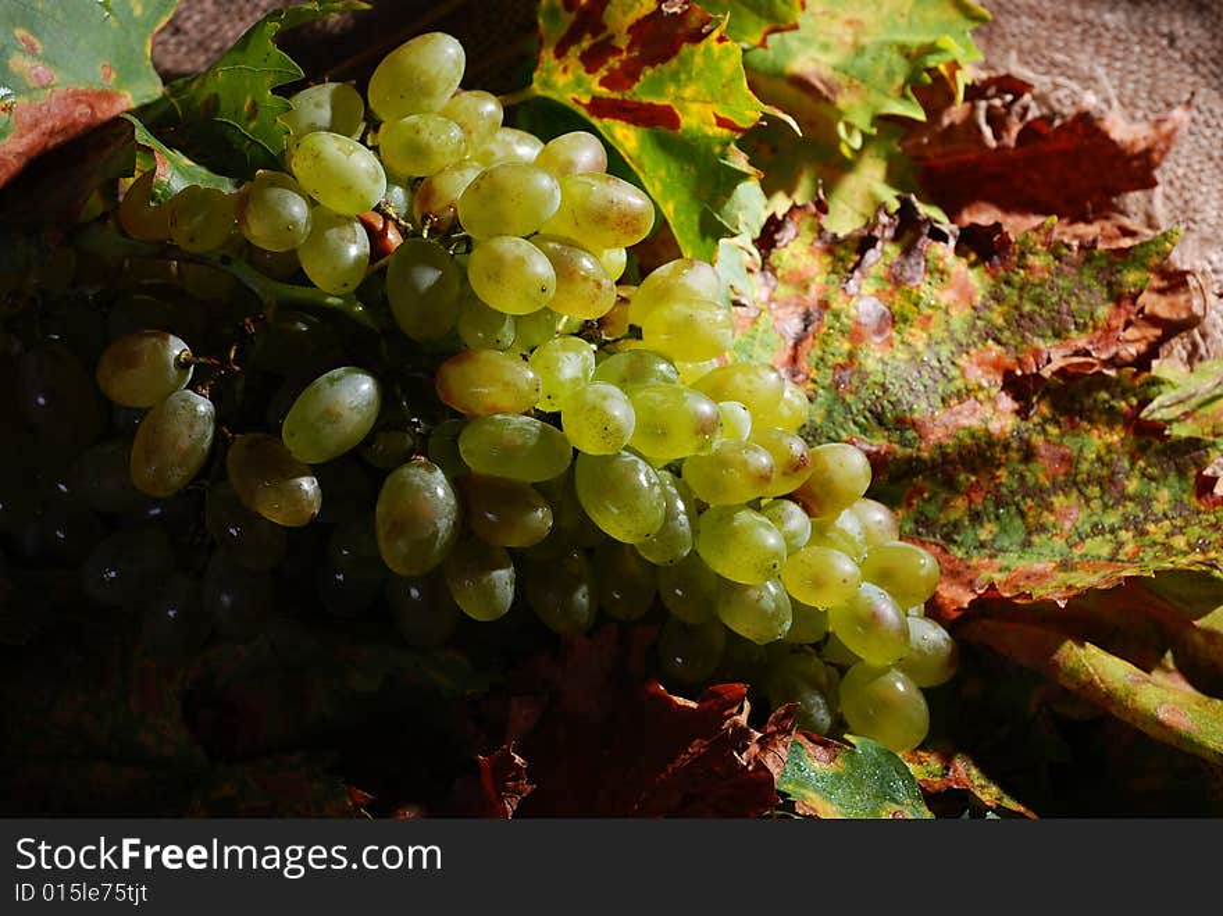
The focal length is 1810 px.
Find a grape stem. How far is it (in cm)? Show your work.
Pixel: (227, 264)
Opposite edges: (79, 231), (377, 323)
Apparent span = sqrt((377 - 79)^2 + (323 - 231)^2) = 312 px
True span: about 5.7 cm
Depth = focal length * true span / apparent span = 1810 * 5.7 / 312 = 33.1 cm
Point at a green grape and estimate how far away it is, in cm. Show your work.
Pixel: (416, 517)
Opposite edges: (412, 574), (421, 458)
Apparent span = sqrt((421 - 412)^2 + (574 - 458)^2) = 116 px
True span: about 2.1 cm
Depth = focal length * true span / apparent span = 1810 * 2.1 / 116 = 32.8 cm
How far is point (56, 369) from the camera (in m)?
0.329
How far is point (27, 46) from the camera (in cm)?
34.8
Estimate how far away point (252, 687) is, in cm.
35.9
